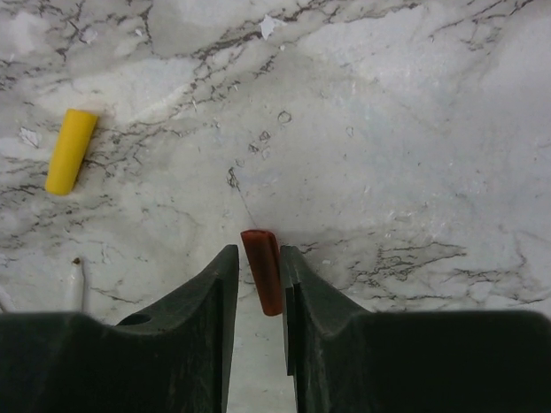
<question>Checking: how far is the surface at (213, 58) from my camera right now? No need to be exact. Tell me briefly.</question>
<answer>148 mm, roughly.</answer>
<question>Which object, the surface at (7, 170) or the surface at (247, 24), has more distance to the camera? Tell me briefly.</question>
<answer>The surface at (7, 170) is more distant.</answer>
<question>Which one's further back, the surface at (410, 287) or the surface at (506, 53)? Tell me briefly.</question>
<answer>The surface at (410, 287), it's more distant.</answer>
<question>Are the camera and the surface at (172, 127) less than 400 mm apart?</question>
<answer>Yes.</answer>
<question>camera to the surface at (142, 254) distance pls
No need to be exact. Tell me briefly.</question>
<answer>I'd estimate 172 mm.</answer>
